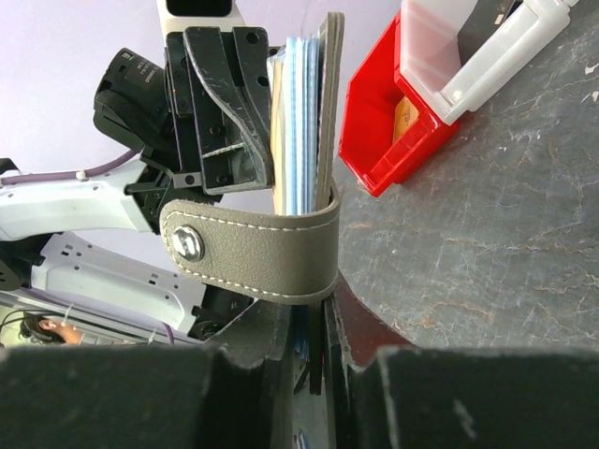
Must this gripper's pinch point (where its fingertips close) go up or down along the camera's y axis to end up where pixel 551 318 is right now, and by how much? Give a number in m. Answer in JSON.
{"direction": "down", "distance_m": 0.036}

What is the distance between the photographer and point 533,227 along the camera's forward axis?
25.8 centimetres

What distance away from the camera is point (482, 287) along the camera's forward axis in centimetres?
28.2

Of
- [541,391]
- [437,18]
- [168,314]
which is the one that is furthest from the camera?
[168,314]

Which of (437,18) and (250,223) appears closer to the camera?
(250,223)

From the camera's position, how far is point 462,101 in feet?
1.117

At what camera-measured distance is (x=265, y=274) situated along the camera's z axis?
0.314ft

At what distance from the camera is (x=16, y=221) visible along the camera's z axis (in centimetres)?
41.7

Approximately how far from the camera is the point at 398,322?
0.363 m

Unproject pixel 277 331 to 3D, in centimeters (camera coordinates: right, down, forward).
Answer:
(-0.5, 2.3, 8.7)

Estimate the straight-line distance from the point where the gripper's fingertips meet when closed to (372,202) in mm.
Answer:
382

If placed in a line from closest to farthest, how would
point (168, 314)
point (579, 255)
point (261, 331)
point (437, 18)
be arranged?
point (261, 331) → point (579, 255) → point (437, 18) → point (168, 314)

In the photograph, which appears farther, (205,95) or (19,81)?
(19,81)

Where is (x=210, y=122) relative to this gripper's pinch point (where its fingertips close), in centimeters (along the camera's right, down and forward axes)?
(-5.8, -8.0, 9.9)

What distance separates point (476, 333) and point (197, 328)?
0.358 m

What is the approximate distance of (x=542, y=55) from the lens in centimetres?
31.3

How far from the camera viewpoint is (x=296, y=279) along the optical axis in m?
0.095

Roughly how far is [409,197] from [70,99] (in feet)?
2.104

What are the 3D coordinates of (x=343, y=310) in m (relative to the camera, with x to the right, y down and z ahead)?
(0.011, 0.021, 0.098)

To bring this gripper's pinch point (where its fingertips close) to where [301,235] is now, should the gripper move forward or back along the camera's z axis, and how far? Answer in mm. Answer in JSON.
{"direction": "back", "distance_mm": 58}

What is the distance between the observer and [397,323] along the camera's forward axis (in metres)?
0.363

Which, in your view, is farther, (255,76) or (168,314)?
(168,314)

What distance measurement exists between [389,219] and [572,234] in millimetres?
233

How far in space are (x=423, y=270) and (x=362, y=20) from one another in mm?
605

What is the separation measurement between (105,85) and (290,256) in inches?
11.11

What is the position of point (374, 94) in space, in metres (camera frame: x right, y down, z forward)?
(0.098, -0.169, 0.524)
